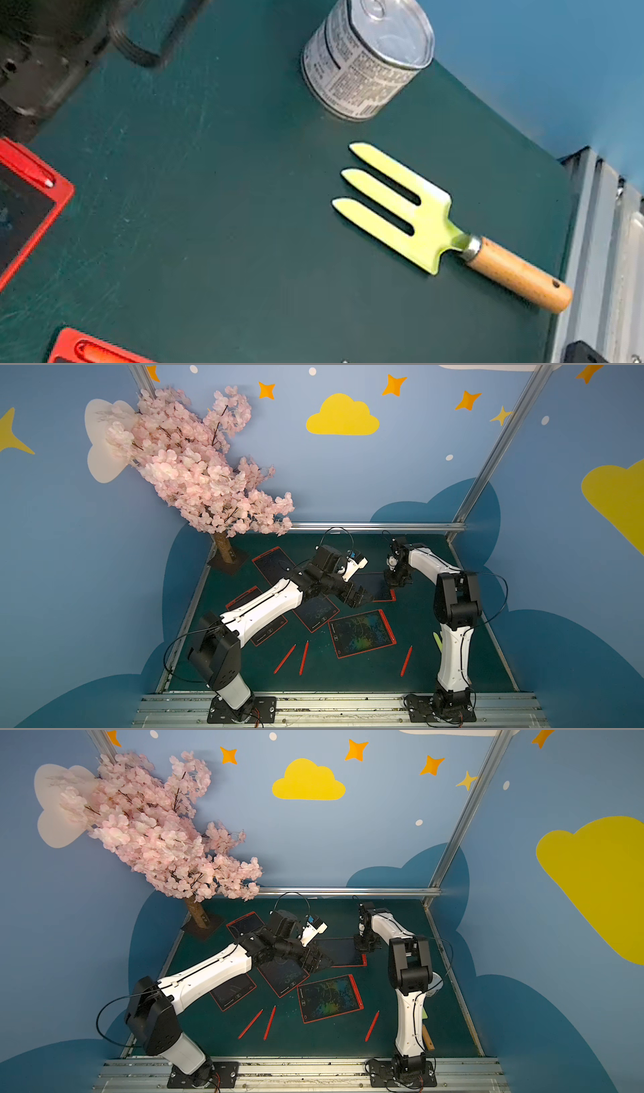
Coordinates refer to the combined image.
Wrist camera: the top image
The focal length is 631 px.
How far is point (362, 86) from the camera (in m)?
0.433
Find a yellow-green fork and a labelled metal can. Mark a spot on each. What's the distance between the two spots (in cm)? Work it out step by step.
Yellow-green fork: pixel (423, 220), depth ~ 44.6 cm
Labelled metal can: pixel (369, 43), depth ~ 41.0 cm
Difference in the image plane ~ 11.6 cm
Depth difference = 44.6 - 41.0 = 3.6 cm
Total distance = sqrt(difference in the image plane**2 + depth difference**2) = sqrt(11.6**2 + 3.6**2) = 12.1 cm
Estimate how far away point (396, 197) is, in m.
0.445
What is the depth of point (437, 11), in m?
0.555
